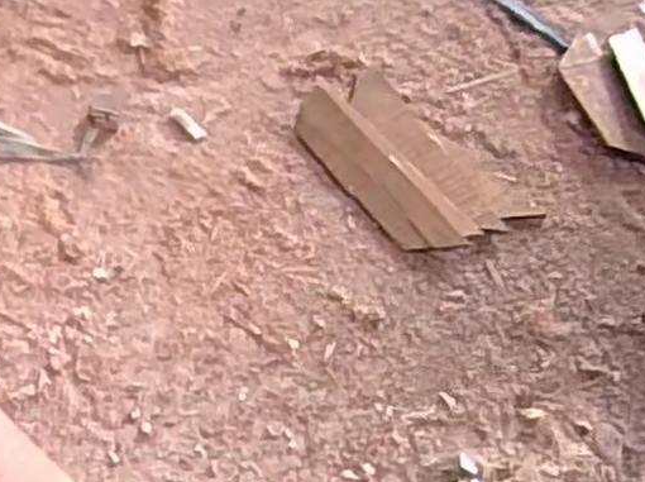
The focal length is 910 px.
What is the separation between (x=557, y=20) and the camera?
714 millimetres

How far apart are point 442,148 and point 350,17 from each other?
0.512 ft

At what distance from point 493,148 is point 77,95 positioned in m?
0.318

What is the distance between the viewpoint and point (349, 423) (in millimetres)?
543

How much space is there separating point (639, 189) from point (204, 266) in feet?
0.992

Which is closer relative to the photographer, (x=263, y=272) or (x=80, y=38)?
(x=263, y=272)

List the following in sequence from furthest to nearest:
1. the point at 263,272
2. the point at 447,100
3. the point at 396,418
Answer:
the point at 447,100
the point at 263,272
the point at 396,418

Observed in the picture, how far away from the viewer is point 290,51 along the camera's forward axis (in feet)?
2.329

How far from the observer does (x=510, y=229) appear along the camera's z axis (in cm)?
60.8

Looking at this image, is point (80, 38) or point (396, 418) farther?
point (80, 38)

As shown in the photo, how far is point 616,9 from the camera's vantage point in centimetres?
71.5

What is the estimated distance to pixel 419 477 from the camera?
1.711 feet

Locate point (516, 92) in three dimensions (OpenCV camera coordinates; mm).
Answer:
(144, -110, 673)

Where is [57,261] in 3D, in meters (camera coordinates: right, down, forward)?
(-0.178, 0.014, 0.616)

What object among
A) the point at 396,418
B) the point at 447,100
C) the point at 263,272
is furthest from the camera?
the point at 447,100

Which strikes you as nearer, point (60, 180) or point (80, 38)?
point (60, 180)

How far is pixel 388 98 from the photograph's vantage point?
0.674 metres

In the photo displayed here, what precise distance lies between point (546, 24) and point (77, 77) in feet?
1.211

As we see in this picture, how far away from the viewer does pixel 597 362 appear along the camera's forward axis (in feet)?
1.828

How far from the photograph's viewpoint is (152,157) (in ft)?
2.176

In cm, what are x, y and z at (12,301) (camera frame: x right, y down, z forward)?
(-20.1, 3.9, 59.4)

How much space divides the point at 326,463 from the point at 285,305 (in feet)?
0.358

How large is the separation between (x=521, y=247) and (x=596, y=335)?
0.076 metres
